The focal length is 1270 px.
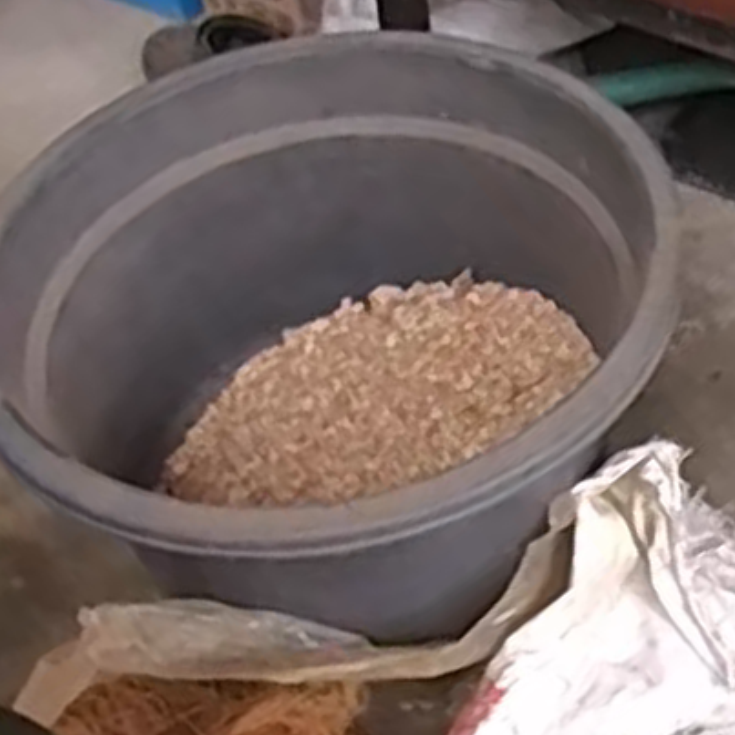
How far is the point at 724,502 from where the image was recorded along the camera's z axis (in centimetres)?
104.0

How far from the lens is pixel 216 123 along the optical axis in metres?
1.06

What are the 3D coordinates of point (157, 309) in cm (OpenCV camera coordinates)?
(-17.8, -4.9, 110.8)

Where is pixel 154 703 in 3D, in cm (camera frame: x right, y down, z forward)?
(-14.2, 22.4, 84.7)

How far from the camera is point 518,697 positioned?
85.0cm

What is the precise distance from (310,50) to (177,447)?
1.168 feet

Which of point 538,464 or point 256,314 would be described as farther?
point 256,314

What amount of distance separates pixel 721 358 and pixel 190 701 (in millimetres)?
568

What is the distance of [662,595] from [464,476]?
0.867 ft

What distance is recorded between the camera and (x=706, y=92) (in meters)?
1.27

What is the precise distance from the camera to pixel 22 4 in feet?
5.45

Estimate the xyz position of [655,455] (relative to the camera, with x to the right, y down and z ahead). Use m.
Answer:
(0.204, 0.062, 0.887)

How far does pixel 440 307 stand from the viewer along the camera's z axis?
1.14 meters

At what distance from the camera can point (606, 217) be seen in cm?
92.9

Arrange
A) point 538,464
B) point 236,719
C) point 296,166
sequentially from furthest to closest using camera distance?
point 296,166
point 236,719
point 538,464

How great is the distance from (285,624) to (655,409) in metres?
0.41

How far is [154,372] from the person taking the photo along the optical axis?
1106mm

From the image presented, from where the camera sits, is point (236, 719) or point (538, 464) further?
point (236, 719)

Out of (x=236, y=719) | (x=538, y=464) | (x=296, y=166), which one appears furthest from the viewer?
(x=296, y=166)

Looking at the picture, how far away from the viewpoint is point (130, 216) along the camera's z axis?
1.06 m

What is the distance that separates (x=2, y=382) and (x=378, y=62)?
1.298 feet

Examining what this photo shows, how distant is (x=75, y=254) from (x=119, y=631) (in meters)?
0.33
